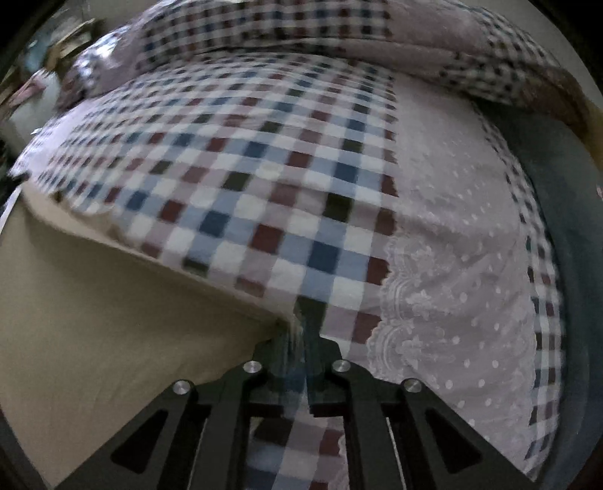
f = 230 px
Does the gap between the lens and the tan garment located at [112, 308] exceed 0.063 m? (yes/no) yes
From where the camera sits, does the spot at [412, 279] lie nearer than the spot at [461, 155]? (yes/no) yes
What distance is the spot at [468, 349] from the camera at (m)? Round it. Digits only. 0.16
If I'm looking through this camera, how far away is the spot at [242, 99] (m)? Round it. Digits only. 0.26
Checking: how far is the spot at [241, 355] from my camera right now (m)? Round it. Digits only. 0.15
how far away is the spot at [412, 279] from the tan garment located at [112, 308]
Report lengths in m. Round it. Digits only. 0.26
